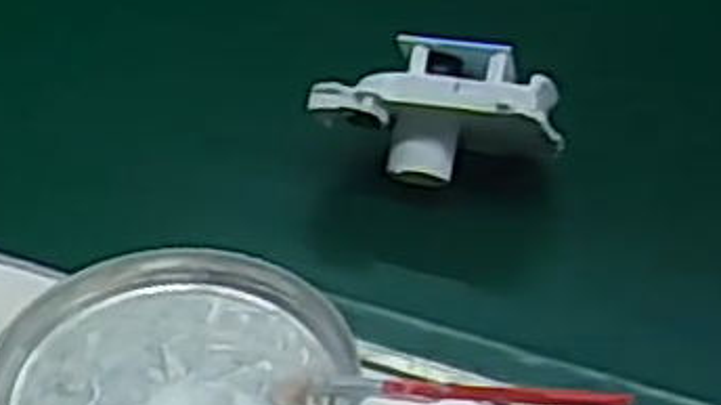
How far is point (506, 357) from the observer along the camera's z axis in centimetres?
49.5

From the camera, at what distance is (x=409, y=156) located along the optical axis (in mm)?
548

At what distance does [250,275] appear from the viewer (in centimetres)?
50.6

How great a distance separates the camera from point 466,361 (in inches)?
19.55

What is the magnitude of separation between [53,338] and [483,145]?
19.9cm

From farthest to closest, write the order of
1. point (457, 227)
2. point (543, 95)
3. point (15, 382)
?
point (457, 227)
point (543, 95)
point (15, 382)

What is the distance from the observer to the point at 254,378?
0.473m

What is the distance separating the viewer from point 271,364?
1.576ft

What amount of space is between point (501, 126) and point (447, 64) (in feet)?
0.116

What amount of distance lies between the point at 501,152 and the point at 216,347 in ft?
0.514

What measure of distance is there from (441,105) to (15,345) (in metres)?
0.189

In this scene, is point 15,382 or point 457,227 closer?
point 15,382

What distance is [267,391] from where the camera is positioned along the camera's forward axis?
46.9 cm

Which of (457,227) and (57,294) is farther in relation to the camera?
(457,227)

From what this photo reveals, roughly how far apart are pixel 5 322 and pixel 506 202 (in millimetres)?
228

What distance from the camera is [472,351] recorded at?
19.62 inches

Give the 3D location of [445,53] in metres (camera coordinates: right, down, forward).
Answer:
(0.035, -0.062, 0.552)

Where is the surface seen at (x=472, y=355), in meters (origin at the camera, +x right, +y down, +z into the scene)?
(0.042, 0.057, 0.497)

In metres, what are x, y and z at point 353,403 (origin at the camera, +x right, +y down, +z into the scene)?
(-0.003, 0.070, 0.459)

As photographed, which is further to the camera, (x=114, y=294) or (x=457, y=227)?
(x=457, y=227)

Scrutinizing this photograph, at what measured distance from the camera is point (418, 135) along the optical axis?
549 mm

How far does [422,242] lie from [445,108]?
0.091 meters

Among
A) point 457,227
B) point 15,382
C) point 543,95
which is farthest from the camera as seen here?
point 457,227
